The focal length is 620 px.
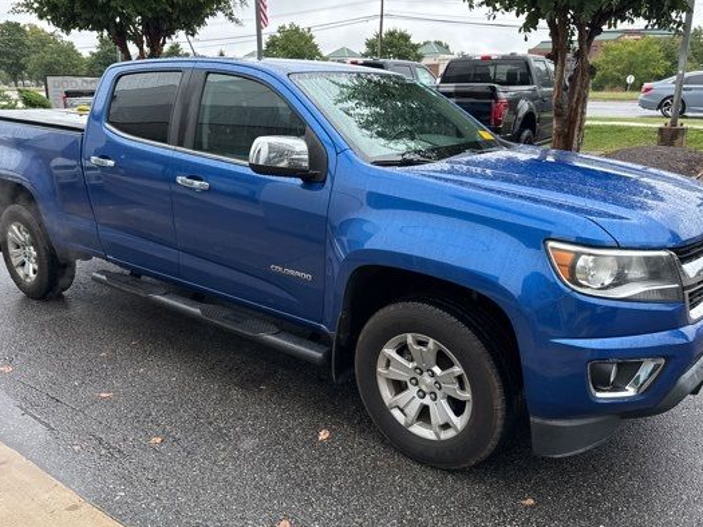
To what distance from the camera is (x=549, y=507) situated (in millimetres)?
2721

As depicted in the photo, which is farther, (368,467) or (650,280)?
(368,467)

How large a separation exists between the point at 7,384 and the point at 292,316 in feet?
6.11

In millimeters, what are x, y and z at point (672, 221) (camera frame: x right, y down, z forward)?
(1338, -176, 2593)

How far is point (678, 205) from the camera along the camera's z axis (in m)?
2.80

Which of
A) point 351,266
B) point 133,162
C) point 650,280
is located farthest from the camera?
point 133,162

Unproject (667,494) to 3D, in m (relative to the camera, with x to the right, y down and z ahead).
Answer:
(1.41, 1.03, 2.79)

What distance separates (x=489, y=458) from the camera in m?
3.00

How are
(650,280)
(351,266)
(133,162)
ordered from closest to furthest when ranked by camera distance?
1. (650,280)
2. (351,266)
3. (133,162)

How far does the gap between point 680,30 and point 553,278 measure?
7.44 m

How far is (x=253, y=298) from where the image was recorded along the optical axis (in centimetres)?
354

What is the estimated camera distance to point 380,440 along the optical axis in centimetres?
322

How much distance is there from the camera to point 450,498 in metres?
2.76

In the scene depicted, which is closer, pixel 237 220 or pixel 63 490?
pixel 63 490

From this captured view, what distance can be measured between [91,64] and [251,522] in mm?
80631

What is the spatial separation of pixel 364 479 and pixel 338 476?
0.13 metres

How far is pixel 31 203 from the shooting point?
16.2 feet

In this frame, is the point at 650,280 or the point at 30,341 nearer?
the point at 650,280

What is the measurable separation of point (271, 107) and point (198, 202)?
0.70 m

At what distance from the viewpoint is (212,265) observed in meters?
3.66

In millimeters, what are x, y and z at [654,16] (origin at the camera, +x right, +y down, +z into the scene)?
(3679, -3005, 7530)

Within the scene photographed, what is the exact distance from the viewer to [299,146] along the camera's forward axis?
9.89 feet

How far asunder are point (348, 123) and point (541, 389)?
1639 millimetres
